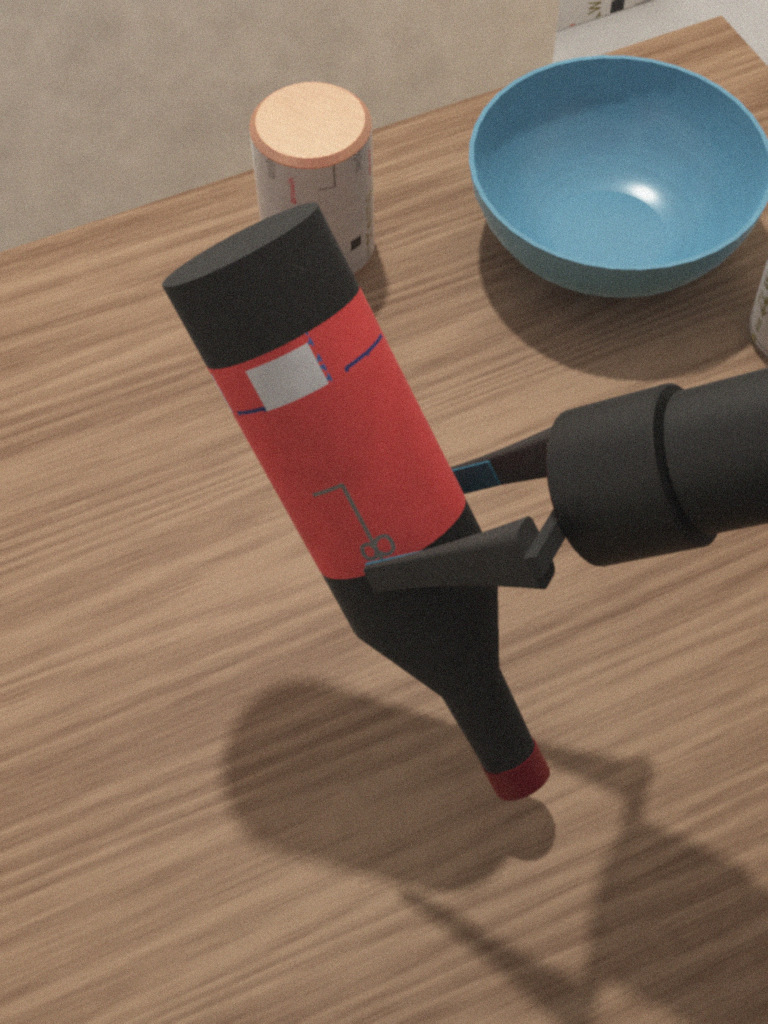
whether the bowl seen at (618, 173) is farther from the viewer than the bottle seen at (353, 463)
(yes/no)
Yes.

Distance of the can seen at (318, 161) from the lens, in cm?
85

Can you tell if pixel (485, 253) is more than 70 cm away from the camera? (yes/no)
Yes.

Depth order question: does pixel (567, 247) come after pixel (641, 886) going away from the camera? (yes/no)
Yes.

